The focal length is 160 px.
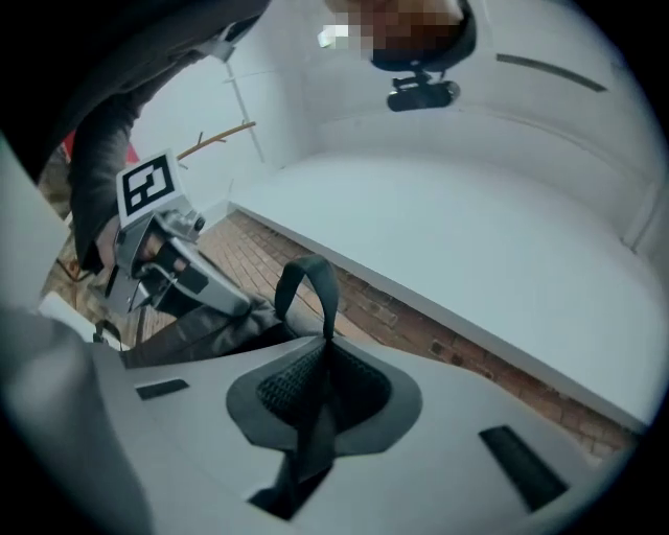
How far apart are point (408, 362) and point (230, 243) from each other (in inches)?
57.20

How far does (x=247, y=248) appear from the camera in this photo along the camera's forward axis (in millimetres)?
1069

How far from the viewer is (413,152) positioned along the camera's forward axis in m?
1.359

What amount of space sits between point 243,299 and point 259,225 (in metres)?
1.278

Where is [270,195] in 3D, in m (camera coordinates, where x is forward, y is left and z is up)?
(1.314, 0.545, 0.610)

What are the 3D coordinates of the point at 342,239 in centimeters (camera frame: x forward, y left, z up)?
(64.3, -4.6, 9.8)

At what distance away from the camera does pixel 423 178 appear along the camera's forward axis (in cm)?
88.1

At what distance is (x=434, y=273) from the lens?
43.7 cm

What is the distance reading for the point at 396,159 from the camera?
1.254 m

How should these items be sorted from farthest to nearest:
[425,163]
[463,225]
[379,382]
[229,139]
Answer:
[229,139], [425,163], [463,225], [379,382]

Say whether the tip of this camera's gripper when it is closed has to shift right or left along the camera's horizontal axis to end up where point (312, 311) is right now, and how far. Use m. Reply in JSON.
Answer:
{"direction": "left", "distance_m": 0.068}

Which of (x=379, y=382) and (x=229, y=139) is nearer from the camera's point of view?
(x=379, y=382)

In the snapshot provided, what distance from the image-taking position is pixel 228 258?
3.453 ft

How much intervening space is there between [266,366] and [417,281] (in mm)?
467

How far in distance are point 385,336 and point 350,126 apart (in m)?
2.451

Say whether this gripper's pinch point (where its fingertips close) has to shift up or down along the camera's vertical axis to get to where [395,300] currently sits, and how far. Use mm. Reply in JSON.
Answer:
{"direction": "down", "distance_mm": 82}

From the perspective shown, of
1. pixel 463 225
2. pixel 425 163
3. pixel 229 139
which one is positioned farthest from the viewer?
pixel 229 139

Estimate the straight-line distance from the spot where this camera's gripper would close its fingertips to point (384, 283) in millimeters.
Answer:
438

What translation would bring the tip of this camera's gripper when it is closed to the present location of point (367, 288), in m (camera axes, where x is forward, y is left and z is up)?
(0.509, -0.151, -0.047)

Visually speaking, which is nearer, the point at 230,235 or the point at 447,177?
the point at 447,177

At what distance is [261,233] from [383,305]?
1019 millimetres

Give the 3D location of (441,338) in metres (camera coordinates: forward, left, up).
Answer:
(0.419, -0.352, -0.237)

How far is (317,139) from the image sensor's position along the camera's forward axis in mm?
2245

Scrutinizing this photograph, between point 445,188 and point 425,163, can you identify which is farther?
point 425,163

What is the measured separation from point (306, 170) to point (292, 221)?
1076 millimetres

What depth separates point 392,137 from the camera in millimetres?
1504

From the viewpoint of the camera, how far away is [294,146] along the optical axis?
81.81 inches
